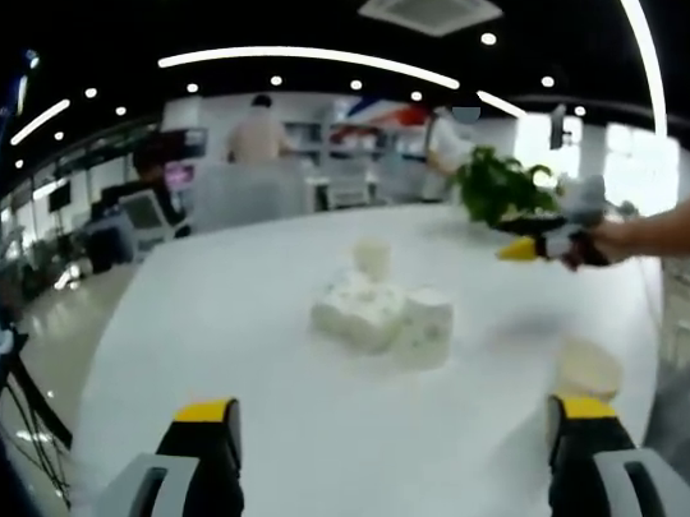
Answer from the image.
The distance between the camera and the leafy plant at <504, 188> comes out to 655 mm.
From where the picture was taken, the spot at pixel <496, 133> is about 5365 mm away.
Comparing the spot at pixel <391, 513> with the smooth white table at <270, 483>, the nearer to the camera is the spot at pixel <391, 513>.
The range from the camera to the spot at pixel <332, 93> is 4901 mm.
The estimated depth of the spot at pixel <438, 374> from the camera is 278 mm.
The depth of the spot at pixel <467, 512> is 121 mm.
The camera sees the spot at pixel <473, 235> at a depth of 843 mm.
